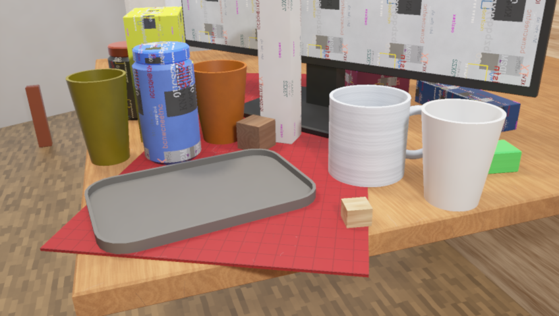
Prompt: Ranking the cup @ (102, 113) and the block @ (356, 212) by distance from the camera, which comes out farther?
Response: The cup.

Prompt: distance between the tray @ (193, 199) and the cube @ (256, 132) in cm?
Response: 14 centimetres.

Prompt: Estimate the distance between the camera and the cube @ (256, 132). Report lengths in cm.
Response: 60 centimetres.

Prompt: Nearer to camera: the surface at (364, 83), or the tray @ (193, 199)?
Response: The tray @ (193, 199).

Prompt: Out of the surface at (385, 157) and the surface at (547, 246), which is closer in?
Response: The surface at (385, 157).

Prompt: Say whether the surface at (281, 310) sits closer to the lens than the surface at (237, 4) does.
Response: No.

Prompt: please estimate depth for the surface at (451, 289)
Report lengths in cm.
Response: 136 centimetres.

